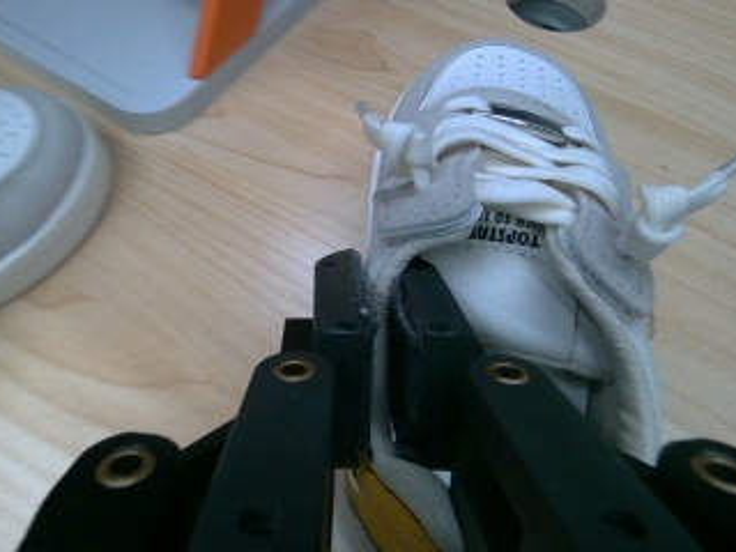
The z-distance from the camera to the white two-level shelf at pixel (120, 58) is 0.21m.
From the lens, the point at (675, 376) is about 0.17m away.
The distance from the camera to the point at (143, 265) is 0.18m.
Of the point at (127, 113) and the point at (74, 173), the more remote from the camera is the point at (127, 113).
Measured from the camera, the closer of the point at (672, 330) and the point at (334, 362) is the point at (334, 362).
The depth of the point at (180, 254) is 0.18m.
